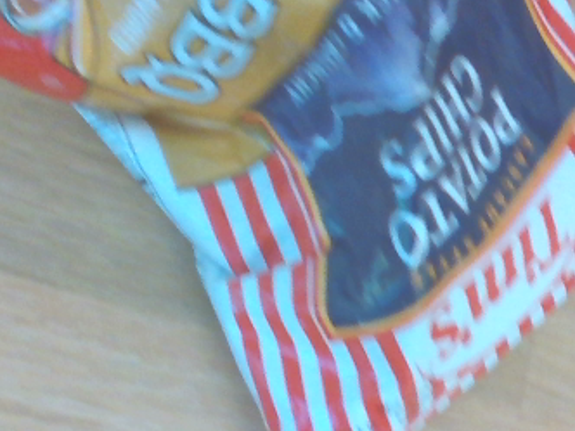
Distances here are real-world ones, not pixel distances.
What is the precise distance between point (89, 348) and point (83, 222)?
1.23 inches

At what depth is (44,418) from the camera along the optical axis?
25.1 centimetres

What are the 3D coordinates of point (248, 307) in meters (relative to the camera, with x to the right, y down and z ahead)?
(-0.009, 0.022, 0.250)

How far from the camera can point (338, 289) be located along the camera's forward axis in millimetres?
247

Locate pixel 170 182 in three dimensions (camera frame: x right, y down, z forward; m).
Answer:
(-0.028, -0.008, 0.250)

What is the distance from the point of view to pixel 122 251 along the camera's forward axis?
259mm

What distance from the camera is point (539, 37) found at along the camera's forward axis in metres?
0.249

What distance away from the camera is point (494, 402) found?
266mm

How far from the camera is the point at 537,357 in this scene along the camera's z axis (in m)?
0.270

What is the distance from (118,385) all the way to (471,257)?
91mm

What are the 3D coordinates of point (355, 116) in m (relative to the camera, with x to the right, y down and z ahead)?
(0.015, -0.022, 0.238)

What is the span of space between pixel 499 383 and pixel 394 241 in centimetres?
5.2

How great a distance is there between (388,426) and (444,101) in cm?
7.8

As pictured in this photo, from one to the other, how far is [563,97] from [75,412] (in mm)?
139

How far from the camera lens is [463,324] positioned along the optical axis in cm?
25.1

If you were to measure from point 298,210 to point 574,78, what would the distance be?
2.89 inches

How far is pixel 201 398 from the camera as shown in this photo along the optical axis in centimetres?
25.7

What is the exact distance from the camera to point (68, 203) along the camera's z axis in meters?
0.260
